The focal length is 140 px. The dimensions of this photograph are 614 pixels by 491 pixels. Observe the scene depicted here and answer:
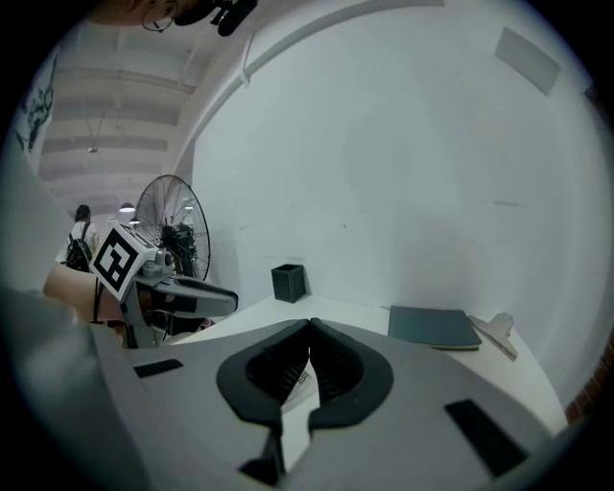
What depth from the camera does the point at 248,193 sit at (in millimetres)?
719

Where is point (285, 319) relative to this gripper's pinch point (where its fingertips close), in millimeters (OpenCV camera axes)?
(-66, 185, 313)

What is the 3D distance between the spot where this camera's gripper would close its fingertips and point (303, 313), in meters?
0.386

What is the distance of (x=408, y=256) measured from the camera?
14.52 inches

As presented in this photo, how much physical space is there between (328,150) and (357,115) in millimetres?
161

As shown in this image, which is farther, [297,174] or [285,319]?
[297,174]

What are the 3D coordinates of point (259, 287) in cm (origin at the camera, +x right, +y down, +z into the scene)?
(-27.0, 23.8, 75.2)

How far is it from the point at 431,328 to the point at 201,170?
1824mm

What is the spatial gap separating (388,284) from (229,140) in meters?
1.230

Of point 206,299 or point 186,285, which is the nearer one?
point 206,299

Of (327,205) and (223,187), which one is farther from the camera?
(223,187)

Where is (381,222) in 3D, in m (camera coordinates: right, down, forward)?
(0.215, -0.064, 0.401)

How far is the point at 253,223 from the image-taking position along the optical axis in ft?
2.359

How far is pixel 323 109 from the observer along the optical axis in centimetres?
44.5

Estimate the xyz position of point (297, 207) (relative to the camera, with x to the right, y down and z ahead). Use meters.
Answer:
(-0.043, -0.142, 0.557)

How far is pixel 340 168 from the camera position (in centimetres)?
44.8

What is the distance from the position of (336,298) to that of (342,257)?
160 millimetres

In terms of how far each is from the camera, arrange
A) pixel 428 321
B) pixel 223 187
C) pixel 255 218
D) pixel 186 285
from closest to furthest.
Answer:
1. pixel 186 285
2. pixel 428 321
3. pixel 255 218
4. pixel 223 187

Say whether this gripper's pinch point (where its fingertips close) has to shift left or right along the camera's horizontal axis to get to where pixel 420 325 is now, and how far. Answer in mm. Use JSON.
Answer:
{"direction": "right", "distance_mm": 292}

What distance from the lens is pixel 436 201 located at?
0.310 meters

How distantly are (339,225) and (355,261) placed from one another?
129 mm

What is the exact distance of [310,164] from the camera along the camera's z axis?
50.6cm

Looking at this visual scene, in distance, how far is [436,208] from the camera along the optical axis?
313 millimetres

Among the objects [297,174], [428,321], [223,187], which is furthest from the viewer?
[223,187]

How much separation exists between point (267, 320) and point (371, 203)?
486mm

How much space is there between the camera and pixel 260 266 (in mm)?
724

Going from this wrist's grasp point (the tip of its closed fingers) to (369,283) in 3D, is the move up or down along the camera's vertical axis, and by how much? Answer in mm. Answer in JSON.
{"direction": "down", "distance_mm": 75}
